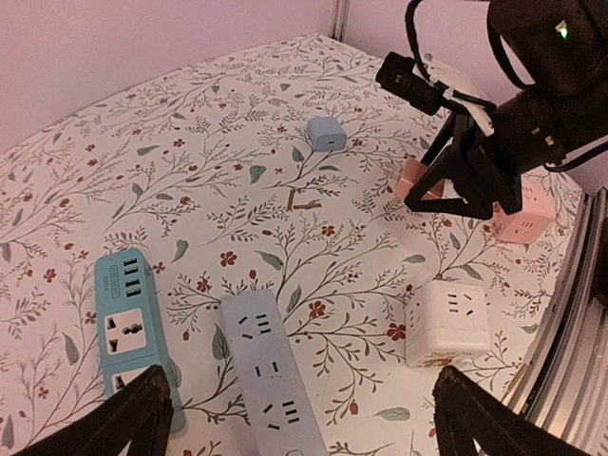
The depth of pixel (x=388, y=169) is 40.0 centimeters.
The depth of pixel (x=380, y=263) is 31.0 centimeters.
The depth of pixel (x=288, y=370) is 21.4 centimeters.
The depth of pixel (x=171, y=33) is 49.8 centimeters.
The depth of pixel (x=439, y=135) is 27.3 centimeters.
